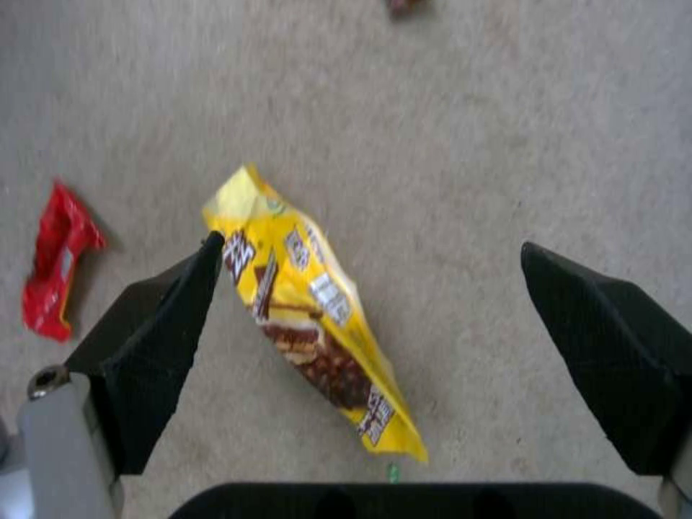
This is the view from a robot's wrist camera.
<question>Find the depth of point 294,255.
a. 6.2 cm
b. 15.2 cm
c. 23.7 cm
d. 9.7 cm</question>
<answer>c</answer>
<question>what depth is the red packet located at 58,259 at
a. 62.4 cm
b. 35.6 cm
c. 20.2 cm</question>
<answer>c</answer>
<question>need distance the red packet located at 58,259 to the yellow wrapper located at 310,317
a. 27.2 cm
b. 15.1 cm</question>
<answer>b</answer>
<question>What's the range from the camera to the yellow wrapper located at 310,317?
a. 23.7 cm
b. 147.2 cm
c. 43.6 cm
d. 80.1 cm</question>
<answer>a</answer>
